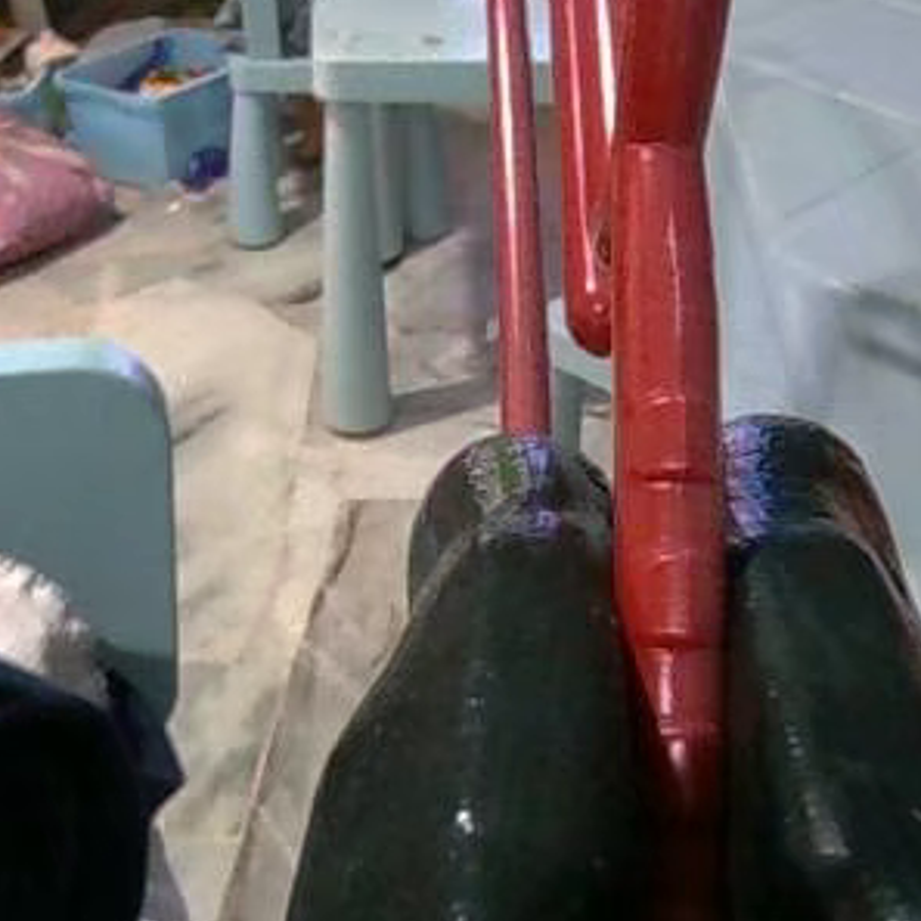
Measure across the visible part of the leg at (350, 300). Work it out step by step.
True size ≈ 36.8 cm
Edge pixels: (337, 103), (359, 431)
Size in the image = √((359 − 337)² + (431 − 103)²) = 329 px
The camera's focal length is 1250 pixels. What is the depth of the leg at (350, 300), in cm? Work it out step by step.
Distance = focal length × true size / size in the image = 1250 × 36.8 / 329 = 139.8 cm
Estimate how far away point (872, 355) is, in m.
0.269
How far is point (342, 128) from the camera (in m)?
1.249
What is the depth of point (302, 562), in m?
1.272
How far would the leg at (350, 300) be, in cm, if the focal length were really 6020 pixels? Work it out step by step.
Distance = focal length × true size / size in the image = 6020 × 36.8 / 329 = 673.4 cm
